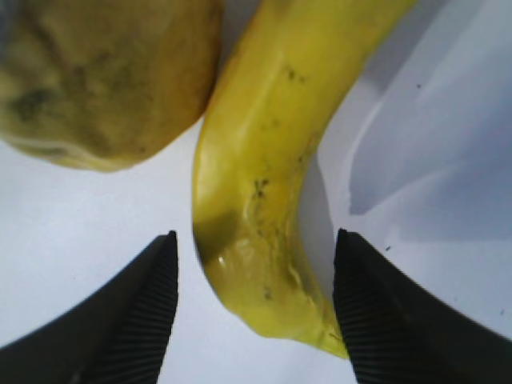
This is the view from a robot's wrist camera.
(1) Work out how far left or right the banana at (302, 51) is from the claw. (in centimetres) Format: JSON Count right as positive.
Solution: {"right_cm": 1.1}
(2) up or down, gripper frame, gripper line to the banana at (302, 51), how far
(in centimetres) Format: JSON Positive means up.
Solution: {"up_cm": 6.2}
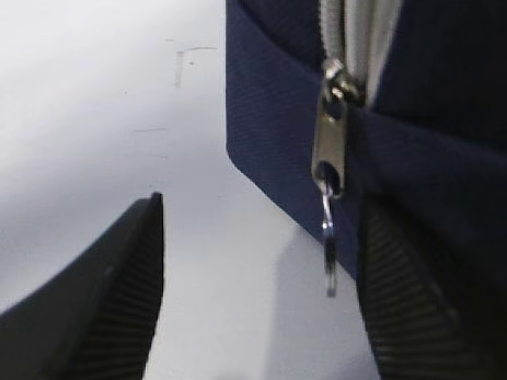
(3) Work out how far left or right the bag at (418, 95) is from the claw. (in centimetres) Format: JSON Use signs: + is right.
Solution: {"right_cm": 2.8}
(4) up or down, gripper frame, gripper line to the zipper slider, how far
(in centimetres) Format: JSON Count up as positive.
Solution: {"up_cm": 3.3}
